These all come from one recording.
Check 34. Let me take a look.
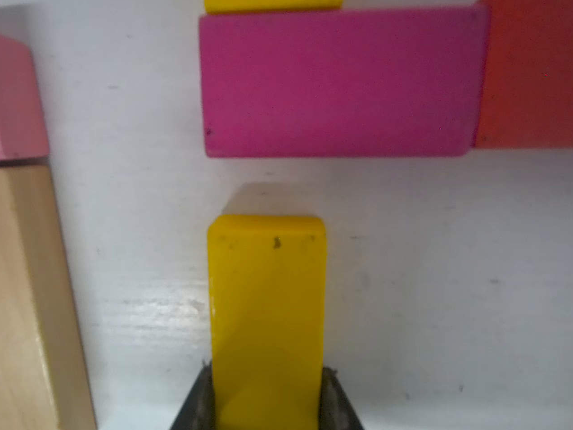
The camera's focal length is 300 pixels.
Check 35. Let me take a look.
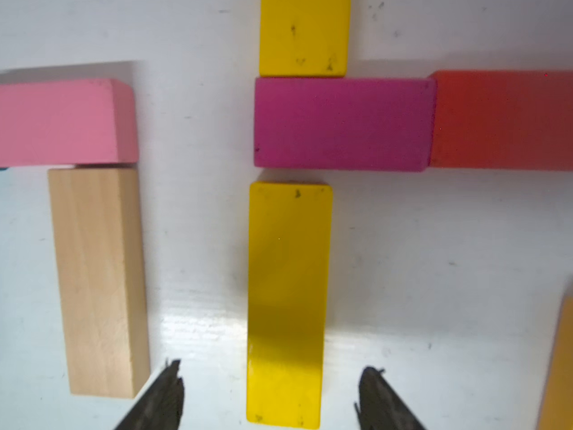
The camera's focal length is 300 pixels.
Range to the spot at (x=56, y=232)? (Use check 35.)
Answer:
115 mm
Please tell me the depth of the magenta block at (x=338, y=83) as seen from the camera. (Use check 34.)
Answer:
68 mm
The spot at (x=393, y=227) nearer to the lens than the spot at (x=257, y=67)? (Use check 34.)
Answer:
no
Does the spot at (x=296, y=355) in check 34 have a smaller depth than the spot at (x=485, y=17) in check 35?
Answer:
yes
